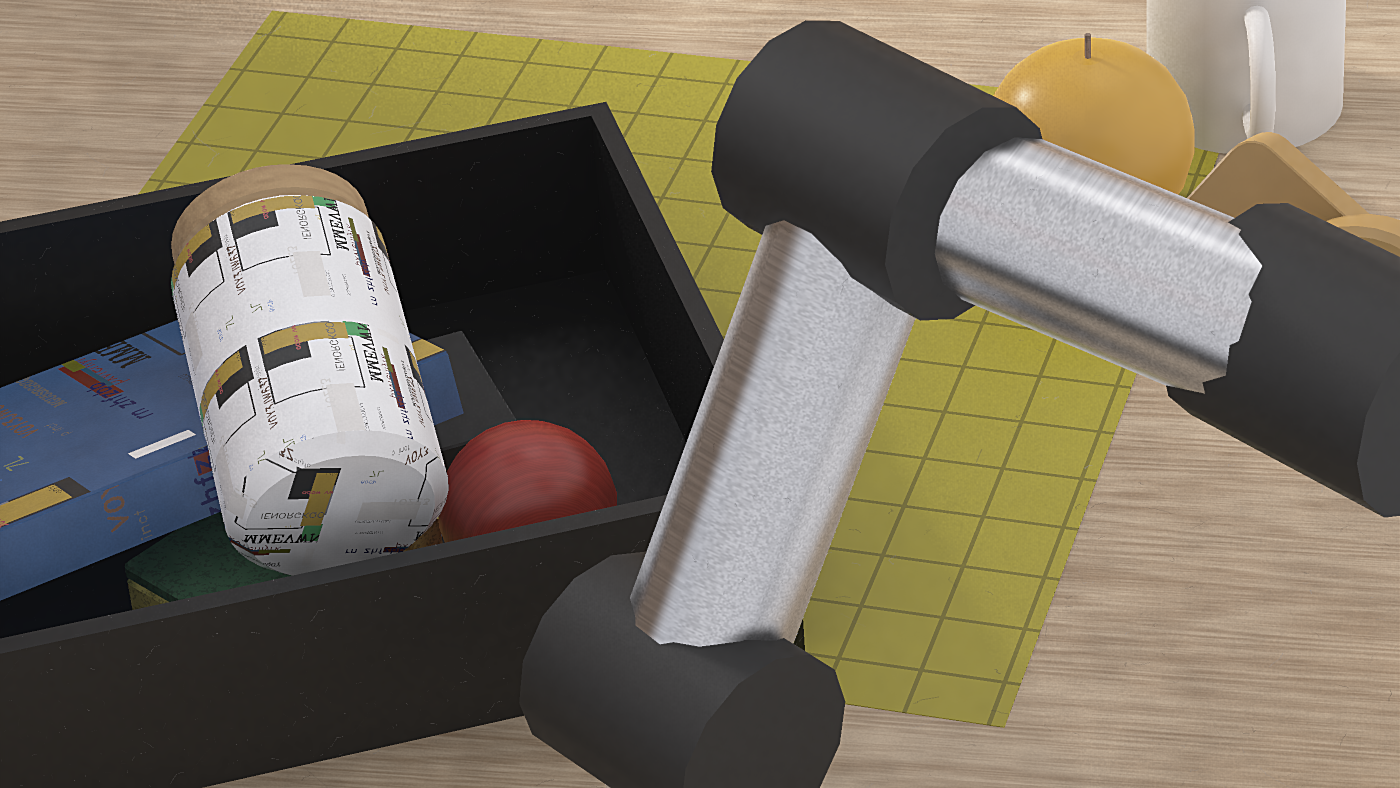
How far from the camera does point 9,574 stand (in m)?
1.430

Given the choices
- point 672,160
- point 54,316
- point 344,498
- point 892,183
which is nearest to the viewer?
point 892,183

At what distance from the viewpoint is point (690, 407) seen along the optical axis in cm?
155.8

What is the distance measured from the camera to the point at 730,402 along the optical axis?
1.265 metres

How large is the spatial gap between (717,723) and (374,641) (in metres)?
0.206

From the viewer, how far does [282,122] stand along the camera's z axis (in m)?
1.789

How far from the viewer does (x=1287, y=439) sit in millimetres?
1207

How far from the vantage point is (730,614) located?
1271 millimetres

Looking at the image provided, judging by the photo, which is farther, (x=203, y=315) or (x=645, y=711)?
(x=203, y=315)

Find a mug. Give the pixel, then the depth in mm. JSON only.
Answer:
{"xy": [1253, 65], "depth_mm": 1663}

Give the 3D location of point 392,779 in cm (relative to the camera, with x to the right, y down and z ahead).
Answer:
(-10.5, 13.1, 144.2)

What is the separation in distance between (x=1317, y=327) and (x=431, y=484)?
365 millimetres

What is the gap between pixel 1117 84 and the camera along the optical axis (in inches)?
64.35

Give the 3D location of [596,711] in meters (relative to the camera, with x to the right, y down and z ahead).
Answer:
(-0.031, 0.096, 1.282)

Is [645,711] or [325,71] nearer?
[645,711]

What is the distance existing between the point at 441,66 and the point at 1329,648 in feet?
1.748

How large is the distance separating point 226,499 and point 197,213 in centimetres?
11.9

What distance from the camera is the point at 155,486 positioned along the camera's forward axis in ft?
4.751
